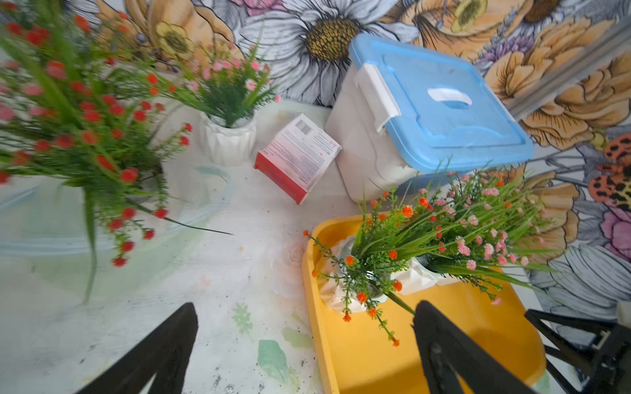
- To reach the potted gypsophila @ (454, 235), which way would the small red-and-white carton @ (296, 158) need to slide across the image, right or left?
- Right
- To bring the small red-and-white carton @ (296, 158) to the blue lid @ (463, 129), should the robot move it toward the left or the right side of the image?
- Right
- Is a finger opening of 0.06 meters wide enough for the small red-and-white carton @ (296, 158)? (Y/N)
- N
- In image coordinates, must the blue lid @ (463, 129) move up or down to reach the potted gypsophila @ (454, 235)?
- Down
